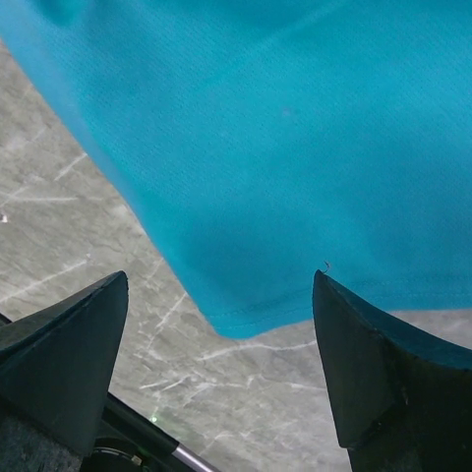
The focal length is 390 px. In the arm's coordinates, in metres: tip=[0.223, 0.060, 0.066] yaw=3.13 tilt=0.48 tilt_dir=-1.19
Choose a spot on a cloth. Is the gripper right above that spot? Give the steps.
Cloth: at (277, 138)
Where the gripper would land: (242, 228)
Gap right in the picture ≈ 0.016 m
Gap up in the picture ≈ 0.045 m
Picture right, in the arm's axes = (cos(yaw), sin(yaw)) = (cos(3.13), sin(3.13)) = (-1.000, 0.012)
Picture up, in the arm's axes = (-sin(yaw), cos(yaw)) = (-0.012, -1.000)
Move = gap right · picture right + gap up · picture up = 0.016 · (-1.000, 0.012) + 0.045 · (-0.012, -1.000) = (-0.017, -0.045) m
Target = tip + move = (0.223, 0.060) + (-0.017, -0.045) = (0.206, 0.015) m
Length of the move = √((-0.017)² + (-0.045)²) = 0.048 m
Lined up (within 0.02 m)? 0.048 ≥ 0.02, so no
